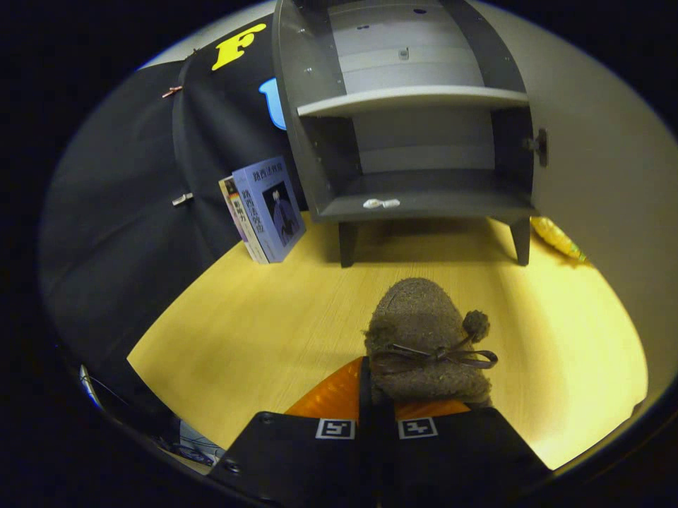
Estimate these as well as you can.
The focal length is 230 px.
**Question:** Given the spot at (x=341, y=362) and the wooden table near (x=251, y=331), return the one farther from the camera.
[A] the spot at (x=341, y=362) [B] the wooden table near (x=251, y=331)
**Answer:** [B]

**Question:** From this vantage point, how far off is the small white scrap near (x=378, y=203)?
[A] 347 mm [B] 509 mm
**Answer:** [A]

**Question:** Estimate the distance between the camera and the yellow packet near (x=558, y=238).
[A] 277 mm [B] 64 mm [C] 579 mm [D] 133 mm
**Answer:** [A]

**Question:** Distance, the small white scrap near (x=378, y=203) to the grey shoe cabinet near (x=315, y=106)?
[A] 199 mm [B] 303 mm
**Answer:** [A]

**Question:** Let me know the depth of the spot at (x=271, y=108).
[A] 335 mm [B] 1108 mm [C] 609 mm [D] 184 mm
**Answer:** [C]

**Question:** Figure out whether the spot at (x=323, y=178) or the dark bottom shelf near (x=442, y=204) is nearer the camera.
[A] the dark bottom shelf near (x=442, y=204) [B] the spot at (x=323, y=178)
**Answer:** [A]

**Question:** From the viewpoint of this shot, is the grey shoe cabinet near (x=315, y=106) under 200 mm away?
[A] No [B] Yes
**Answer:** [A]

